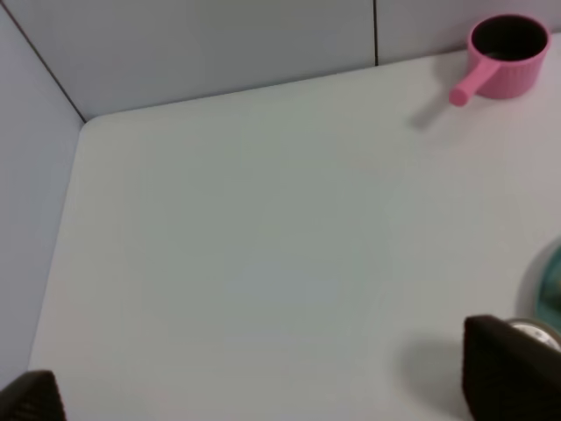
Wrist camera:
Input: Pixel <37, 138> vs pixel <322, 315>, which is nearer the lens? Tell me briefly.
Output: Pixel <322, 315>, it seems.
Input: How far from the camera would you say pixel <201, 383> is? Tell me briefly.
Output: 20.1 inches, roughly.
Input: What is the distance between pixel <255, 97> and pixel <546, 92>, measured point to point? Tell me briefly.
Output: 14.6 inches or so.
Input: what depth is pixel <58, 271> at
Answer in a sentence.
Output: Pixel <58, 271> sits about 25.1 inches away.
